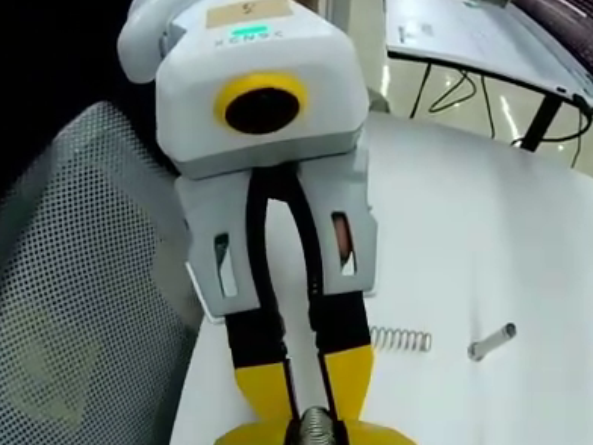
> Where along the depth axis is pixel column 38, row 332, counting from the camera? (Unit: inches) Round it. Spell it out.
Six inches
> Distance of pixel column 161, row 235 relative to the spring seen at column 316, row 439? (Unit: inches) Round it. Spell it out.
Eight inches
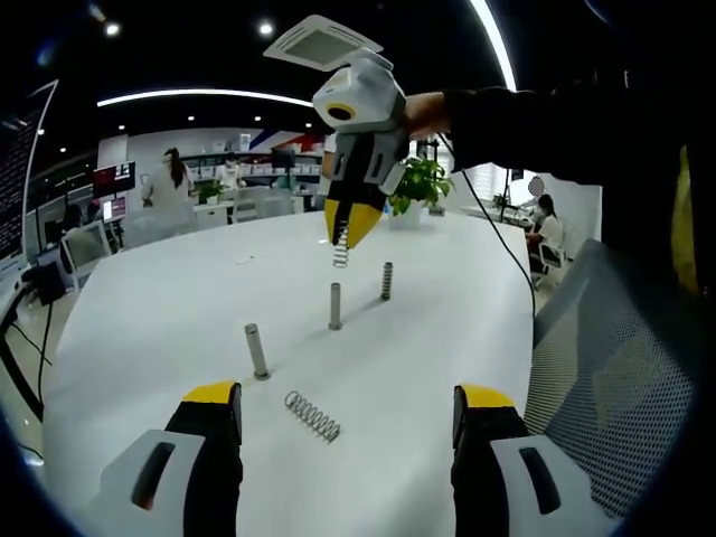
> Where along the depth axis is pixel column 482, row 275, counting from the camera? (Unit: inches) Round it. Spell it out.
Nineteen inches
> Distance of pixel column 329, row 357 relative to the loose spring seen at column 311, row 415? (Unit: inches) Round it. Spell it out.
Three inches
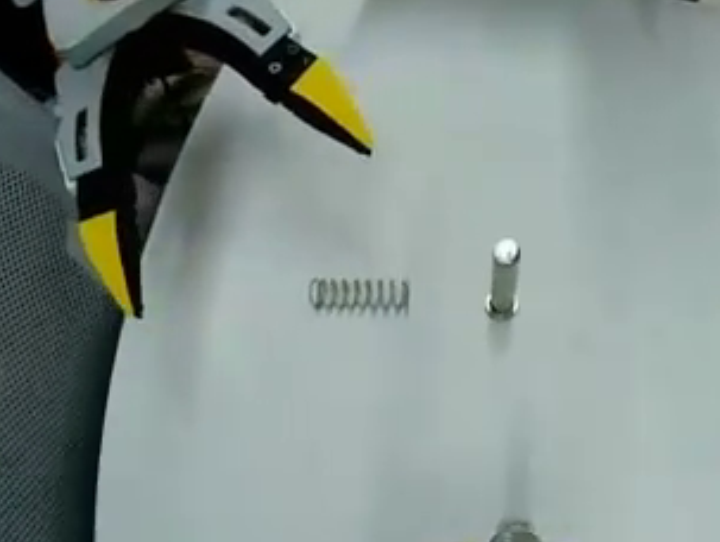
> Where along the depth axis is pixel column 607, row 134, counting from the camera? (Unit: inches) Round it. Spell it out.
Eleven inches
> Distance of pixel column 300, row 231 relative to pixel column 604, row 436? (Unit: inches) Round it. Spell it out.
Eight inches
